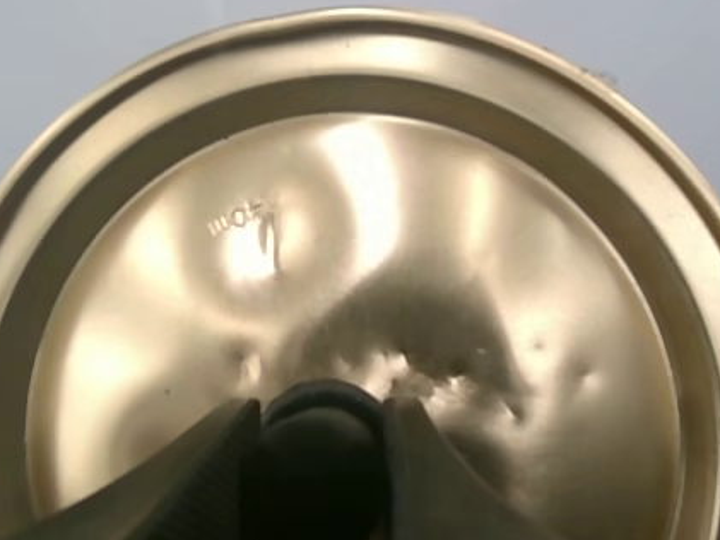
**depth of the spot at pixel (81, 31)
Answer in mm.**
448 millimetres.

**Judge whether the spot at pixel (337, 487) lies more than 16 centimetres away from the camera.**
No.

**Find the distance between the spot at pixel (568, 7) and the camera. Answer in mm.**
403 millimetres.

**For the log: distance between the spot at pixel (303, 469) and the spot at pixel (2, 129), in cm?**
41.6 centimetres.

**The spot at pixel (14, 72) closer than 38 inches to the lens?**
Yes.

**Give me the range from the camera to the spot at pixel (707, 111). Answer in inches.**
14.8 inches.

